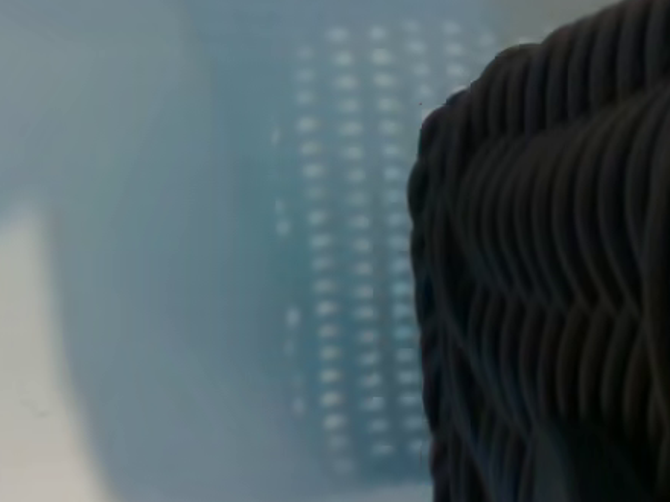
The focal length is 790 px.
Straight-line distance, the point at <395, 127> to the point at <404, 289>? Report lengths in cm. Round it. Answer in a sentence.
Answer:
The Euclidean distance from the point at <395, 127> to the point at <404, 289> measures 5 cm.
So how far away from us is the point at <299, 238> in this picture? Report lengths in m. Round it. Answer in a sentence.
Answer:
The point at <299, 238> appears at a camera distance of 0.23 m.
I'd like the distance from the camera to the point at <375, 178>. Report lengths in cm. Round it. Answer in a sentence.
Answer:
In this image, the depth of the point at <375, 178> is roughly 24 cm.
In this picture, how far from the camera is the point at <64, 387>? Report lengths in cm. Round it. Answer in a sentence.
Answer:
Along the camera's viewing axis, the point at <64, 387> is 20 cm out.
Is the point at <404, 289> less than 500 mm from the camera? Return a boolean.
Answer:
True
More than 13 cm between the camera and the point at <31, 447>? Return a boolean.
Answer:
True
